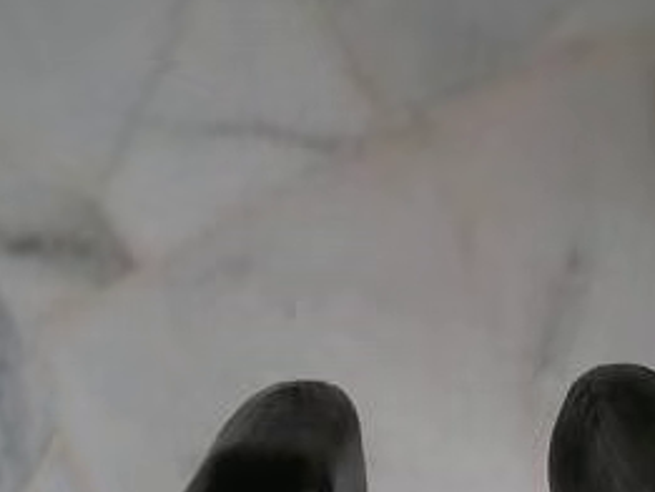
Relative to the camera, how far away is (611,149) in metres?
0.645

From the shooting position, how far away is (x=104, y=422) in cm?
73.9

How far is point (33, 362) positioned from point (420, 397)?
0.288 metres

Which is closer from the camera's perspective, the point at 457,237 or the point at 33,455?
the point at 457,237

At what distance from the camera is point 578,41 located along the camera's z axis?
650mm

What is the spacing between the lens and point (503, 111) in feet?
2.172

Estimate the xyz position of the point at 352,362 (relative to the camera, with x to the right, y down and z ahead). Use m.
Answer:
(0.018, 0.080, 0.689)

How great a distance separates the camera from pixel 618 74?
2.111 feet

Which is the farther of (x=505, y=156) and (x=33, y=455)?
(x=33, y=455)

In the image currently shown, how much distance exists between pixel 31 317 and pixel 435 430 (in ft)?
1.005

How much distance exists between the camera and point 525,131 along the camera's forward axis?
65.8cm

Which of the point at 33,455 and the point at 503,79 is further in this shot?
the point at 33,455

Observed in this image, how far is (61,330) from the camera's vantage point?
2.452ft

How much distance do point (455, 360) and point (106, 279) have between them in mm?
255

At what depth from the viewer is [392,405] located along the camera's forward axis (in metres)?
0.682

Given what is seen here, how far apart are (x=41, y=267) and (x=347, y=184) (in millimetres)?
236

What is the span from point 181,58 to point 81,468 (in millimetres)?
301

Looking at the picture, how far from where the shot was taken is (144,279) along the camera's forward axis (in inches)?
28.69

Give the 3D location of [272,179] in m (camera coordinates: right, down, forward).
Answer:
(-0.036, -0.044, 0.703)

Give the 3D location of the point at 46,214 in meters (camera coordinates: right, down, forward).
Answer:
(-0.201, -0.021, 0.750)

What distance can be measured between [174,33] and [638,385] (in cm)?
66.1
